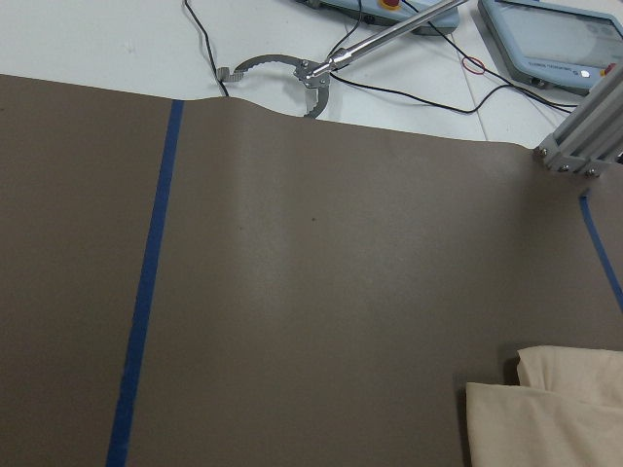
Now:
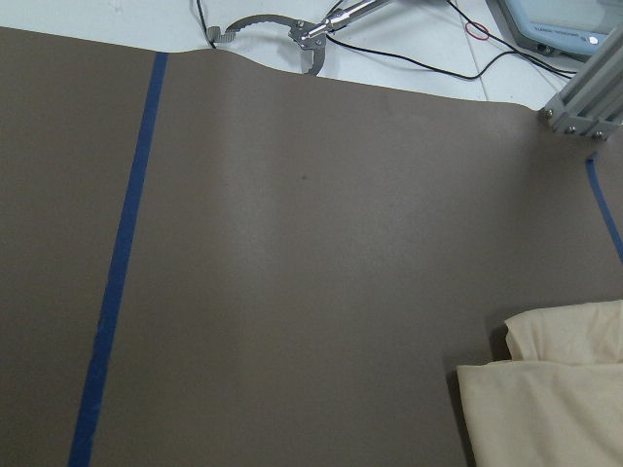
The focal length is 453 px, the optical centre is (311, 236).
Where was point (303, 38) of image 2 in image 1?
[308, 77]
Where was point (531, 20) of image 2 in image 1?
[524, 55]
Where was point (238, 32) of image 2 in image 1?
[245, 72]
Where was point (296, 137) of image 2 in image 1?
[305, 180]
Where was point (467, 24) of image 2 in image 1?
[464, 59]
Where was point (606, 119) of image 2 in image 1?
[598, 157]
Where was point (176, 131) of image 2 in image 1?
[193, 177]
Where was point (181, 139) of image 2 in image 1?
[198, 185]
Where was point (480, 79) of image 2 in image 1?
[477, 113]
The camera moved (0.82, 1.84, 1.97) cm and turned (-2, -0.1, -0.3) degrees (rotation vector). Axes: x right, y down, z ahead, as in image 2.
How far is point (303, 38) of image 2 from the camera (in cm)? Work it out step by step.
In image 1: (308, 77)
Lens distortion: small
Without the rotation = (308, 77) rotated by (2, 0.1, 0.3) degrees = (310, 59)
Parallax in y = 59 - 38 = 21 px
Pixels from centre = 59 - 236 = -177 px
Depth = (focal length * move down - pixels from centre * move ahead) / parallax = (453 * 1.84 - (-177) * 1.97) / 21 = (833.52 - (-348.69)) / 21 = 1182.21 / 21 = 56.3 cm
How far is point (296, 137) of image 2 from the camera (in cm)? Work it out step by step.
In image 1: (305, 180)
Lens distortion: small
Without the rotation = (305, 180) rotated by (2, 0.1, 0.3) degrees = (306, 164)
Parallax in y = 164 - 137 = 27 px
Pixels from centre = 164 - 236 = -72 px
Depth = (focal length * move down - pixels from centre * move ahead) / parallax = (453 * 1.84 - (-72) * 1.97) / 27 = (833.52 - (-141.84)) / 27 = 975.36 / 27 = 36.1 cm
